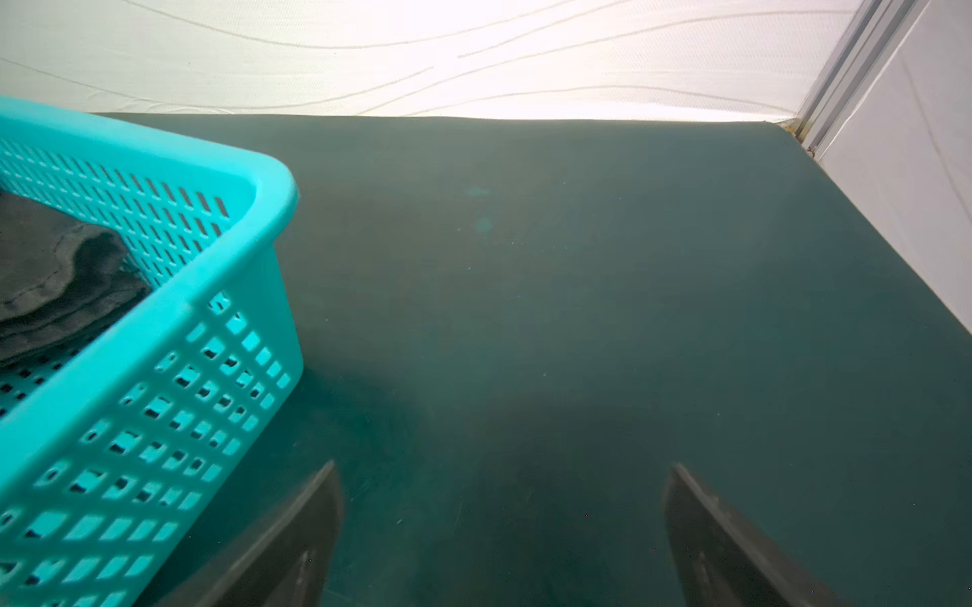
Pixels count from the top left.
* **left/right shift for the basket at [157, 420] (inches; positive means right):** -4.6
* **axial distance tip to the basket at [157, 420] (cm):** 2.7
